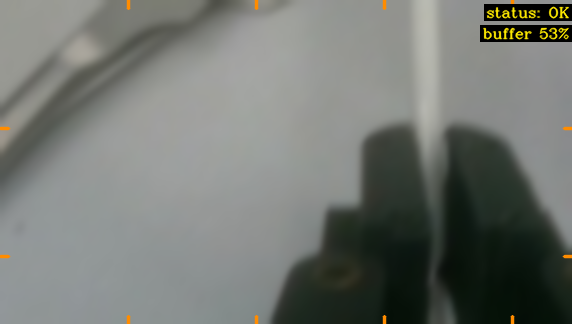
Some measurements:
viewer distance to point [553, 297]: 6.2 centimeters
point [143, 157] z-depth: 18.2 centimeters
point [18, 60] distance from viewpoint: 19.3 centimeters
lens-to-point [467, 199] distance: 7.7 centimeters
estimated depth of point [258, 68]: 17.8 centimeters
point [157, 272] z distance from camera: 17.8 centimeters
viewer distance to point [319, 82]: 17.4 centimeters
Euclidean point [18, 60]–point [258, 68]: 7.3 centimeters
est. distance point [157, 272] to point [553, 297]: 13.4 centimeters
